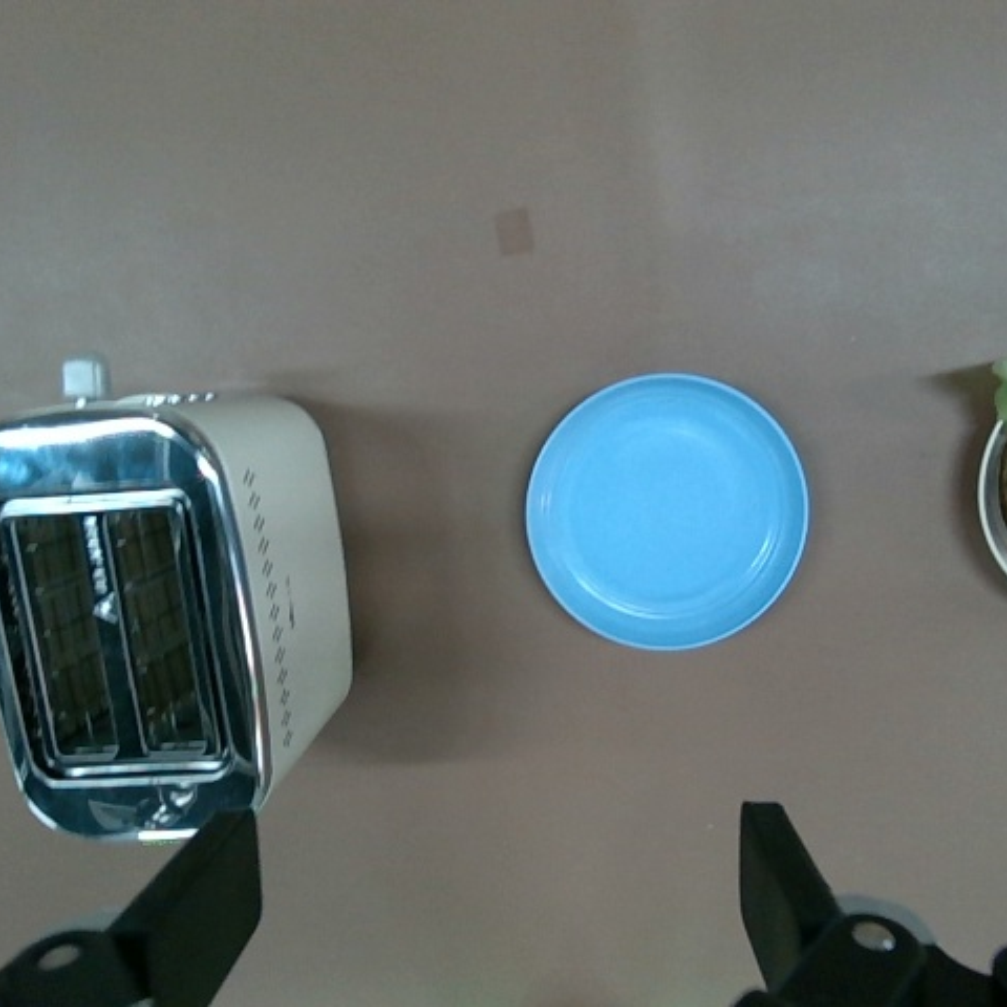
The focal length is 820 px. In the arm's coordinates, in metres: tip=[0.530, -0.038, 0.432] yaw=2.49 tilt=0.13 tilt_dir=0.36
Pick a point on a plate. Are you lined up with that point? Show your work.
Plate: pixel (668, 504)
Going straight down, the gripper lands at: (581, 482)
Offset right in the picture: about 0.063 m
Offset up in the picture: about -0.018 m
Picture right, in the arm's axes = (cos(yaw), sin(yaw)) = (cos(2.49), sin(2.49)) = (-0.795, 0.606)
Picture up, in the arm's axes = (-sin(yaw), cos(yaw)) = (-0.606, -0.795)
Move = offset right * picture right + offset up * picture up = 0.063 * (-0.795, 0.606) + (-0.018) * (-0.606, -0.795) = (-0.039, 0.052) m
Target = tip + move = (0.530, -0.038) + (-0.039, 0.052) = (0.491, 0.014) m
Length of the move = sqrt((-0.039)^2 + 0.052^2) = 0.065 m
Lined up (within 0.02 m)? 0.065 >= 0.02, so no
